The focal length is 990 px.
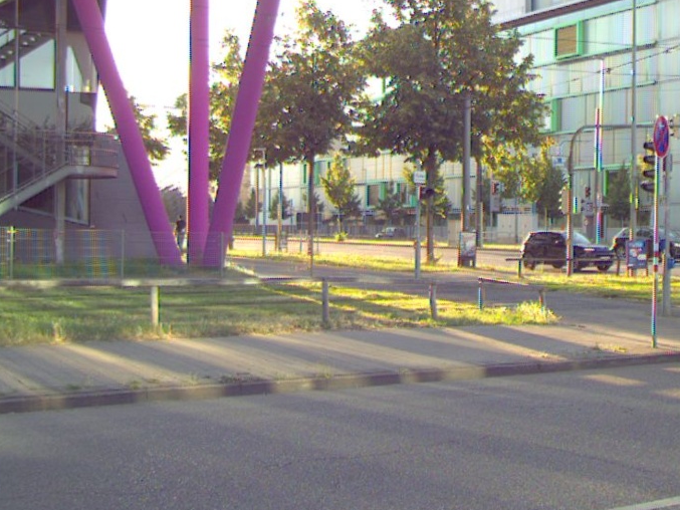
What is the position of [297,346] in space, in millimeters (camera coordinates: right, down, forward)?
(-517, 1089, 12229)

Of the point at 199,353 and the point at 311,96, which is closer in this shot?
the point at 199,353

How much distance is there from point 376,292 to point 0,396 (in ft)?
42.6

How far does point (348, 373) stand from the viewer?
35.5 ft

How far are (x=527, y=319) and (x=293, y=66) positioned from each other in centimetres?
3642

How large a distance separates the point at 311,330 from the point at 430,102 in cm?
2535

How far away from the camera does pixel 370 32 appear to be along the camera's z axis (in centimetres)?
4050

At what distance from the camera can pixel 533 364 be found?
39.5 feet

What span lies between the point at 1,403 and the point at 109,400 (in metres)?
0.94

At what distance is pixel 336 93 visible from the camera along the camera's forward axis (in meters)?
47.5

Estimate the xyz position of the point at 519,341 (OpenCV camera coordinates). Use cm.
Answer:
(244, 113, 1332)

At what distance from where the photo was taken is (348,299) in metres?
19.5

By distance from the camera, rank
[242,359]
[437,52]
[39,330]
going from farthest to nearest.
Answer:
[437,52]
[39,330]
[242,359]

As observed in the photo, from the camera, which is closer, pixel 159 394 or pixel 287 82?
pixel 159 394

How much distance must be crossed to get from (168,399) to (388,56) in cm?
2967

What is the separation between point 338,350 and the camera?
12.0m

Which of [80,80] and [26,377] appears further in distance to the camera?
[80,80]

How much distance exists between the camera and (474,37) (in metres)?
38.0

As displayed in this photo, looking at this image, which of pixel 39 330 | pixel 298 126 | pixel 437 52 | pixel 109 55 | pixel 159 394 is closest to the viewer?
pixel 159 394

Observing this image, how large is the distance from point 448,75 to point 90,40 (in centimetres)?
1562

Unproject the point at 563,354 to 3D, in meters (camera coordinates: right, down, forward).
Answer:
(2.86, 1.23, 12.54)

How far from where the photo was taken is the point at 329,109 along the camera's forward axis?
160 feet

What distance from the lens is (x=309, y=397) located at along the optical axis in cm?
951
